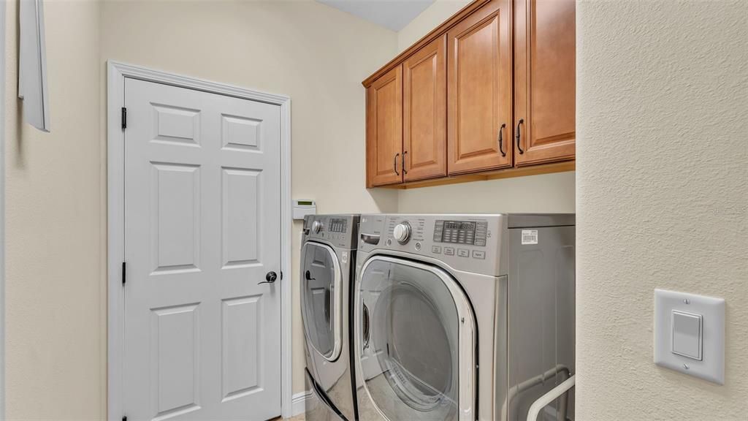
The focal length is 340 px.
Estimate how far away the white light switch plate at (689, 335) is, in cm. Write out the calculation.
Edge pixels: (689, 292), (689, 374)
Real size ≈ 11.1 cm
Size in the image = 374 - 292 = 82 px
Distance from the camera = focal length * real size / size in the image = 340 * 11.1 / 82 = 46.0 cm
